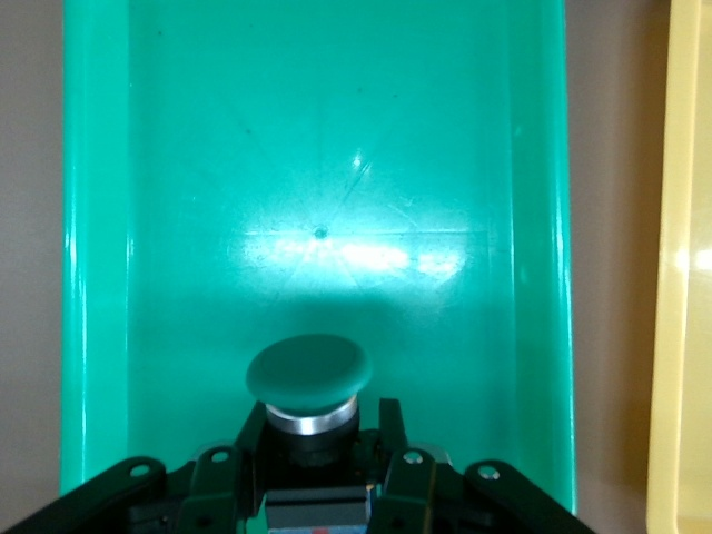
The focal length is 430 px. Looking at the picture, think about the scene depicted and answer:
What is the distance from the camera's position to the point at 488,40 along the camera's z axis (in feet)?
0.786

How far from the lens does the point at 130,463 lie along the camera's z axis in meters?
0.110

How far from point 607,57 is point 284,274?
22.0cm

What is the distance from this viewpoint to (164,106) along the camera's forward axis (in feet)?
0.773

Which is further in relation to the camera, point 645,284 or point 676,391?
point 645,284

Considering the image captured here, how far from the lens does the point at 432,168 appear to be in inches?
9.35

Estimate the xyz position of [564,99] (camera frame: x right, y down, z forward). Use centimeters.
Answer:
(10.5, -8.6, 21.7)

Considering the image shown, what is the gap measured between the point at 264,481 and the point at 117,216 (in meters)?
0.168

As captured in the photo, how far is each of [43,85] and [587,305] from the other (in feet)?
1.066

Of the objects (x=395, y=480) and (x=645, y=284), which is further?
(x=645, y=284)

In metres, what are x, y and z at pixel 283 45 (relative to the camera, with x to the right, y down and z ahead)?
(-0.042, -0.124, 0.237)

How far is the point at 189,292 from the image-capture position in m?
0.233

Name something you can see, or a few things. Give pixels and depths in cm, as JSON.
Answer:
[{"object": "green button", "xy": [307, 371], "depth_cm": 13.5}]

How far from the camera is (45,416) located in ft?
0.756

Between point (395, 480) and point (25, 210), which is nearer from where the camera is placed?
point (395, 480)

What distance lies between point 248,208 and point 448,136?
0.385 feet

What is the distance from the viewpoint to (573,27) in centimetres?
24.2

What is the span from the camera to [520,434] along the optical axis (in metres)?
0.232
